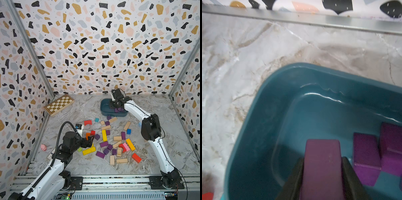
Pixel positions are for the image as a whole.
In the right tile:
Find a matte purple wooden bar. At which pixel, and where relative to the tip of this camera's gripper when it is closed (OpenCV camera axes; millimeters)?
(322, 150), offset (-2, -12, -3)

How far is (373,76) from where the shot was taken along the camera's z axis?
0.505ft

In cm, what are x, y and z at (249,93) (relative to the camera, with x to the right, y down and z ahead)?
(-9.5, -1.2, 23.1)

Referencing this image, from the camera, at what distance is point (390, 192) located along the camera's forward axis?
119 mm

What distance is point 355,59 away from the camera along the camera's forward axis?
16.9 centimetres

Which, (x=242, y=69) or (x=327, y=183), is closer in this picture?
(x=327, y=183)

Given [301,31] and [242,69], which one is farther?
[242,69]

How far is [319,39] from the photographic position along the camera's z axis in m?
0.200

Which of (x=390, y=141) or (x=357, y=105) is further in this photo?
(x=357, y=105)

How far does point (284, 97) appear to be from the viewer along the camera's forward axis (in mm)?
172

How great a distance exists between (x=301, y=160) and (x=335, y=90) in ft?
0.308

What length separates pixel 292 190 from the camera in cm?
6.4

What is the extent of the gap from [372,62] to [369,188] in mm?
165

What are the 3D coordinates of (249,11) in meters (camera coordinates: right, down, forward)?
(-0.124, -0.202, 0.301)

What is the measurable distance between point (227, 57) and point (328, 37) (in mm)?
215

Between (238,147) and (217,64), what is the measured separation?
21.6 centimetres

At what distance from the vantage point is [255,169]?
0.151m

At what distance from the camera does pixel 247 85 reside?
0.775ft
